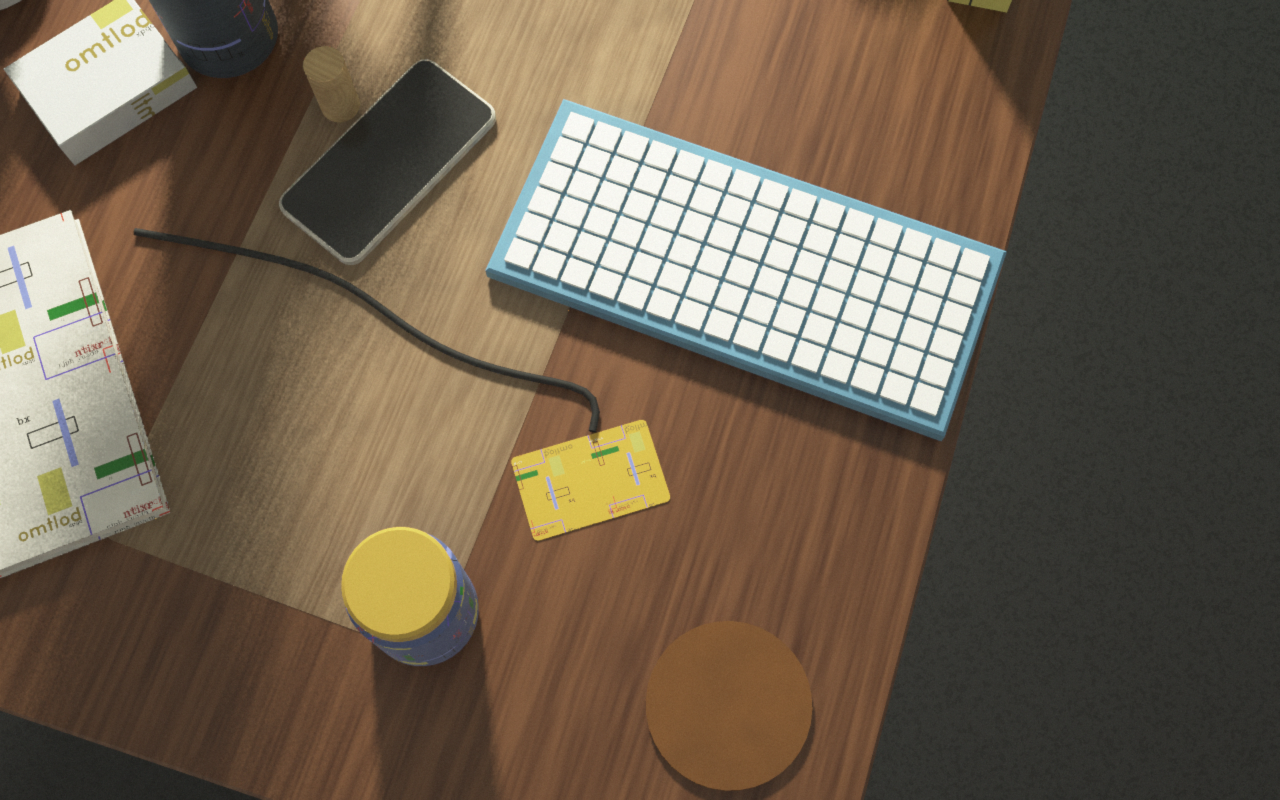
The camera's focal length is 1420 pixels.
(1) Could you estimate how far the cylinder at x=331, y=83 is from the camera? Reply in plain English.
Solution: The distance from the camera to the cylinder at x=331, y=83 is 89.2cm.
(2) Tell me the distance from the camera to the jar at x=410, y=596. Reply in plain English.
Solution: Looking through the camera, the jar at x=410, y=596 is about 74.3cm away.
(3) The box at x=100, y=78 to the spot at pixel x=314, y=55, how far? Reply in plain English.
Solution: A string stretched from the box at x=100, y=78 to the spot at pixel x=314, y=55 would measure 14.6cm.
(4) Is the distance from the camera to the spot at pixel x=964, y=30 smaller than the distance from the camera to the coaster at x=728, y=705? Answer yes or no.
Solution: No.
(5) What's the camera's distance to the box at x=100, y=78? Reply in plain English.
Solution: Relative to the camera, the box at x=100, y=78 sits at a depth of 91.8cm.
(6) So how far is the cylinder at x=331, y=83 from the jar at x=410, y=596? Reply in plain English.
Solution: Taking depth into account, the cylinder at x=331, y=83 and the jar at x=410, y=596 are 34.4cm apart.
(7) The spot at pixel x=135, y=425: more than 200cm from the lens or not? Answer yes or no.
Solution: No.
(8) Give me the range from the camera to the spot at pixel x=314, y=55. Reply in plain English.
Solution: The distance between the lens and the spot at pixel x=314, y=55 is 89.4cm.
